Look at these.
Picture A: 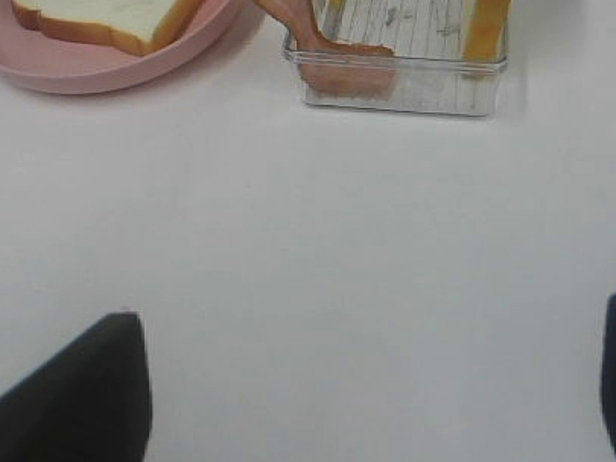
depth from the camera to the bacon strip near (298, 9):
44.2 cm
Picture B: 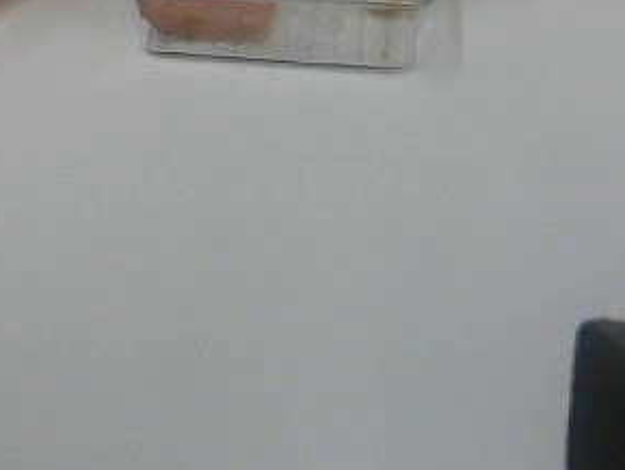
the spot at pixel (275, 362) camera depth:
38.9 cm
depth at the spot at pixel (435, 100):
45.9 cm
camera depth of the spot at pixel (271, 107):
45.6 cm
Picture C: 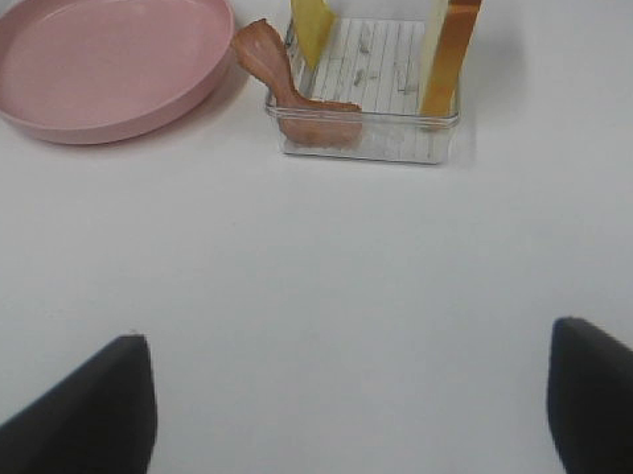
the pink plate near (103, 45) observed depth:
56.1 cm
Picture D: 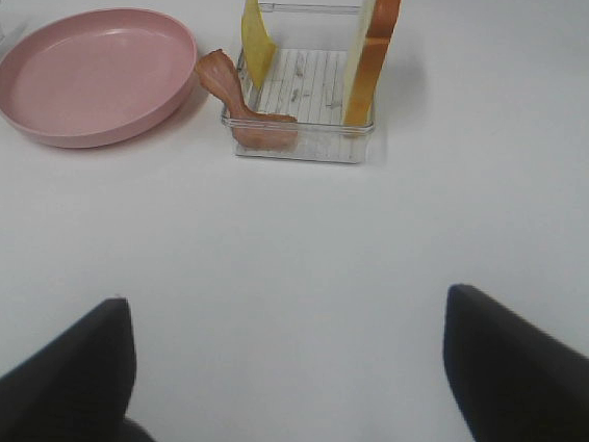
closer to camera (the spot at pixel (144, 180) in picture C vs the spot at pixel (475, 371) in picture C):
the spot at pixel (475, 371) in picture C
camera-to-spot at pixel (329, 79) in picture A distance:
45.5 cm
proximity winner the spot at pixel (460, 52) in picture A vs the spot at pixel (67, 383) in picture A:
the spot at pixel (67, 383) in picture A
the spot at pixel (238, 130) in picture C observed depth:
50.0 cm
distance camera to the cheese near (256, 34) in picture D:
52.2 cm
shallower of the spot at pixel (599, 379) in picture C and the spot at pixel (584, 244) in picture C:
the spot at pixel (599, 379) in picture C
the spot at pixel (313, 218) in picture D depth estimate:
43.4 cm
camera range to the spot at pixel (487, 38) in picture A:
43.3 cm
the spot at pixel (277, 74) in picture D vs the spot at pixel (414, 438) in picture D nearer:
the spot at pixel (414, 438) in picture D
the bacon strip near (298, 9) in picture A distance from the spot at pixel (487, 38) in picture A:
11.3 cm
